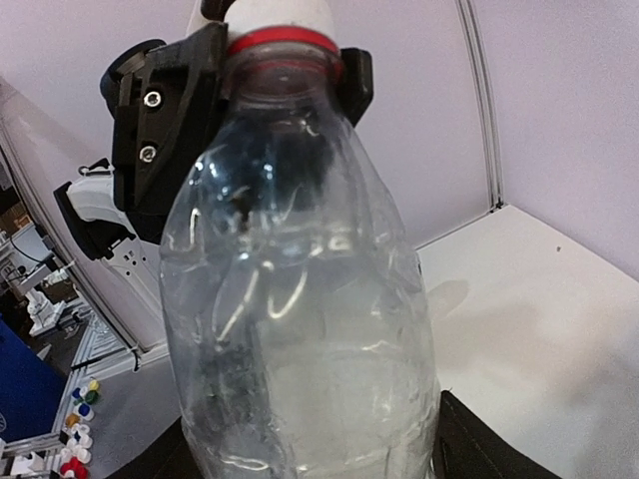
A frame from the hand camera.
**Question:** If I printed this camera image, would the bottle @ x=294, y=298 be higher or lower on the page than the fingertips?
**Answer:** higher

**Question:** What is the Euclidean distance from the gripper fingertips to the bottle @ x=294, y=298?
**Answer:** 56 mm

